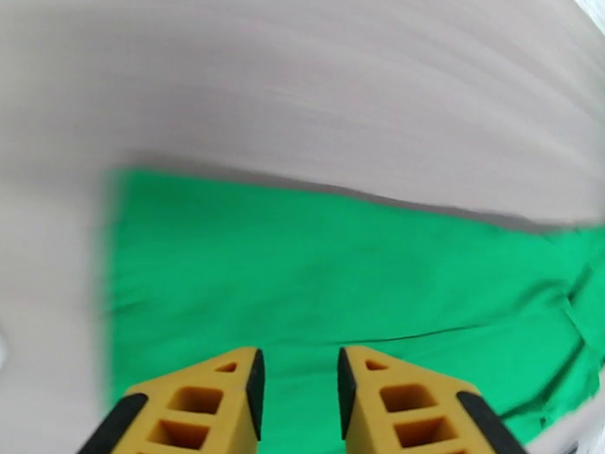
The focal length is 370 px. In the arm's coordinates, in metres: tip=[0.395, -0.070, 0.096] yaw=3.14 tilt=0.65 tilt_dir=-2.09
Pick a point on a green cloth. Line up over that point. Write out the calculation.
Green cloth: pixel (223, 266)
Where the gripper would land: (229, 302)
Error right in the picture ≈ -0.003 m
Error up in the picture ≈ 0.018 m
Picture right, in the arm's axes = (cos(yaw), sin(yaw)) = (cos(3.14), sin(3.14)) = (-1.000, 0.002)
Picture up, in the arm's axes = (-sin(yaw), cos(yaw)) = (-0.002, -1.000)
Move = error right * picture right + error up * picture up = -0.003 * (-1.000, 0.002) + 0.018 * (-0.002, -1.000) = (0.003, -0.018) m
Target = tip + move = (0.395, -0.070) + (0.003, -0.018) = (0.398, -0.088) m
Length of the move = sqrt(0.003^2 + (-0.018)^2) = 0.018 m
Lined up before moving (within 0.02 m)? 0.018 < 0.02, so yes
